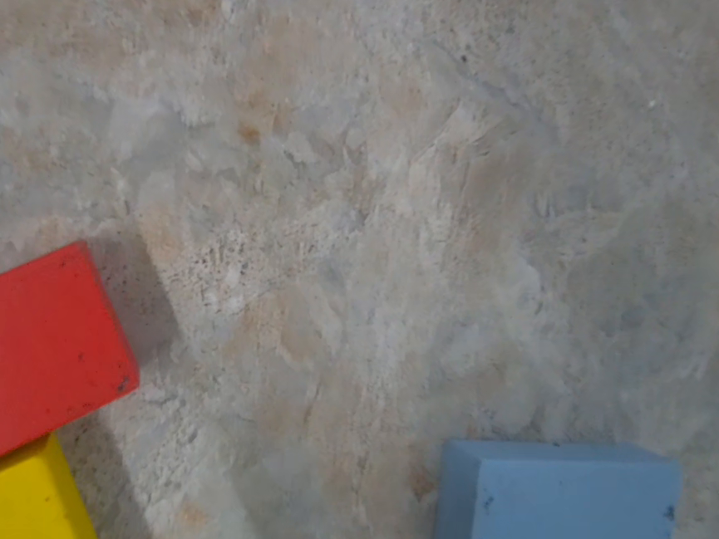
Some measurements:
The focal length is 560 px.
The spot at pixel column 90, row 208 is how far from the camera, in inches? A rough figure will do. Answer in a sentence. The spot at pixel column 90, row 208 has a depth from the camera of 4 inches.
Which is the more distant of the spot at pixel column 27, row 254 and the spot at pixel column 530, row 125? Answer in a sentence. Between the spot at pixel column 27, row 254 and the spot at pixel column 530, row 125, the greater distance from the camera belongs to the spot at pixel column 530, row 125.
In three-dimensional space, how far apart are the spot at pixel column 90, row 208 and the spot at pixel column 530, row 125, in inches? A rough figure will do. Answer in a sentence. From the spot at pixel column 90, row 208 to the spot at pixel column 530, row 125 it is 4 inches.
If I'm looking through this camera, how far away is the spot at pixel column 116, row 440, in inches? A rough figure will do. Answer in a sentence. Seen from the camera, the spot at pixel column 116, row 440 lies at a depth of 5 inches.
